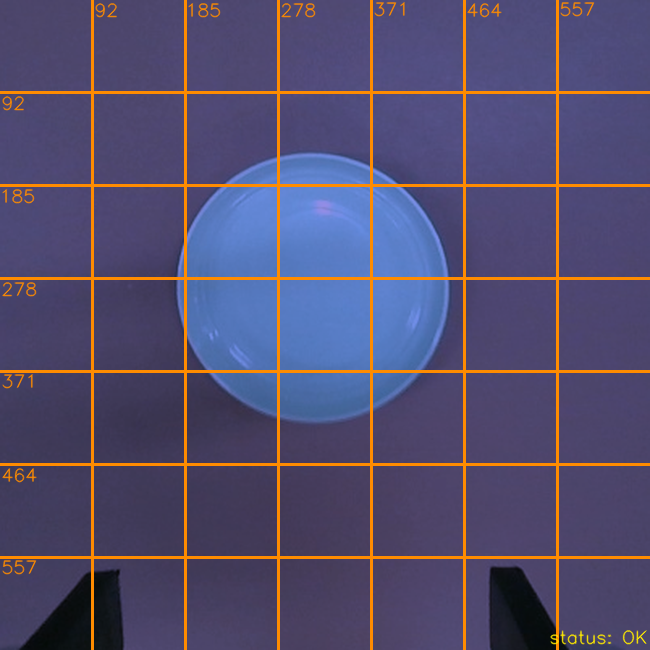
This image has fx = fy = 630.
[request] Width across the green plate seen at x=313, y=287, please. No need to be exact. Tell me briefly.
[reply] roughly 20 centimetres
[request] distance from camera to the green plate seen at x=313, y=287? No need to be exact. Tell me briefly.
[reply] 48 centimetres from the camera.
